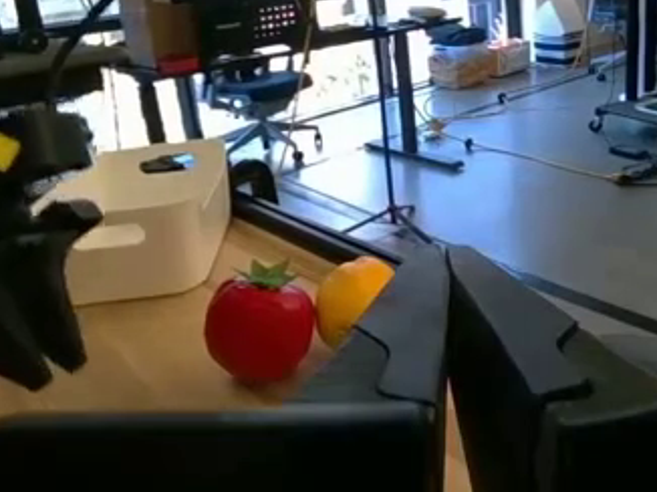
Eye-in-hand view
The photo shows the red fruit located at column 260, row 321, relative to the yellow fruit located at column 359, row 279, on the left.
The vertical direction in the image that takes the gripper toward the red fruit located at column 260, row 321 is down.
